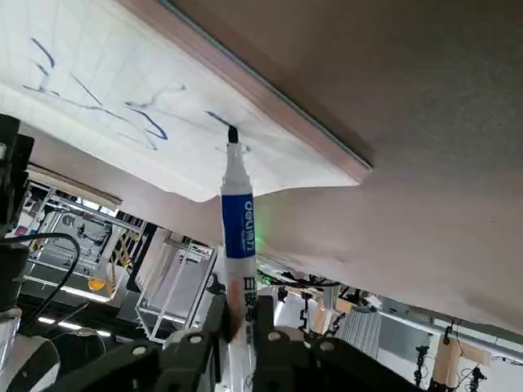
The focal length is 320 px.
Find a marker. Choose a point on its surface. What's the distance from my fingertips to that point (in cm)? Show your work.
Where the fingertips would meet: at (245, 308), depth ≈ 15.6 cm
Marker: at (237, 188), depth ≈ 12.3 cm
Ahead = object depth − fingertip depth = 12.3 − 15.6 = -3.3 cm
Right of the fingertips ≈ -0.1 cm
Down from the fingertips ≈ -5.8 cm
Straight-line distance = √(ahead² + right² + down²) = √((-3.3)² + (-0.1)² + (-5.8)²) = 6.7 cm
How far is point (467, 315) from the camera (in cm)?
51.8
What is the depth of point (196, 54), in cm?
10.1
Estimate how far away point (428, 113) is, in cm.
10.0
